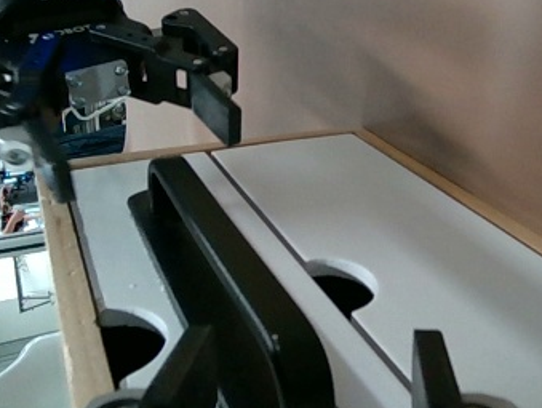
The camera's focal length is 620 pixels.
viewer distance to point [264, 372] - 19 centimeters.
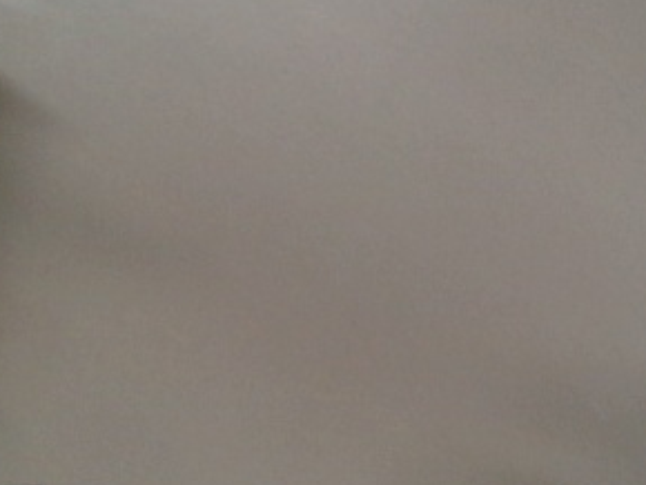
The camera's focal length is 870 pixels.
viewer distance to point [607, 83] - 44 centimeters.
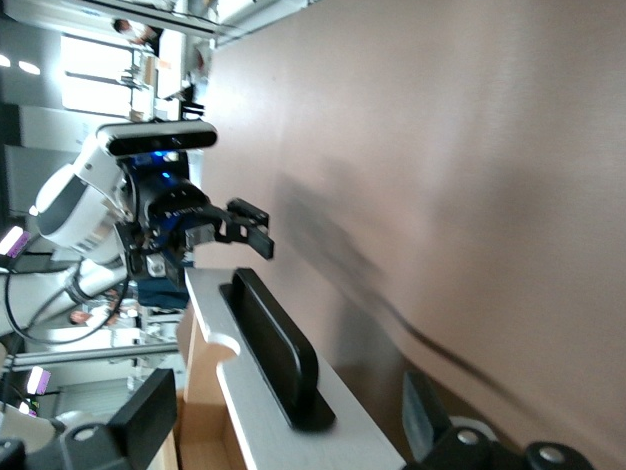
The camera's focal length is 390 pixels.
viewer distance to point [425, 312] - 35 centimeters.
